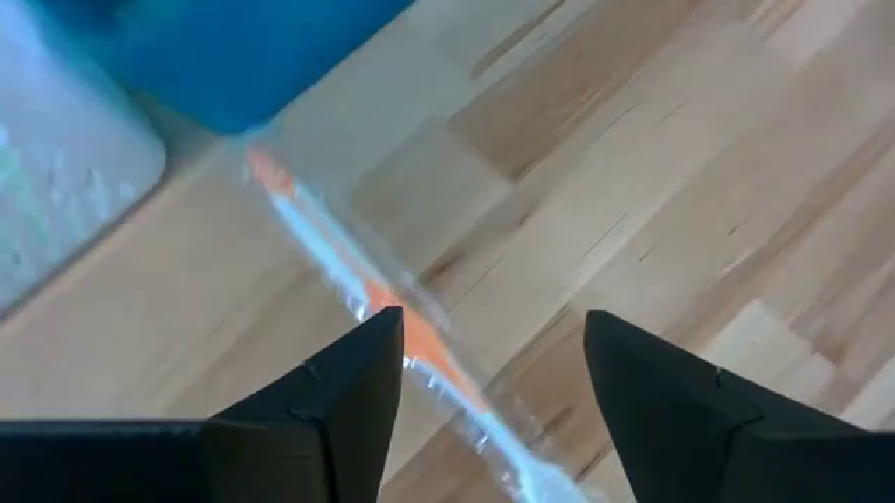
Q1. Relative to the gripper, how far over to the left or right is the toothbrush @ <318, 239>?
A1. Compared with the fingertips, the toothbrush @ <318, 239> sits off to the side by 6.0 cm left.

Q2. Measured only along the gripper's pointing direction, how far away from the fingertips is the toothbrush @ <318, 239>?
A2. The forward offset of the toothbrush @ <318, 239> from the gripper's fingertips along the approach axis is 6.7 cm.

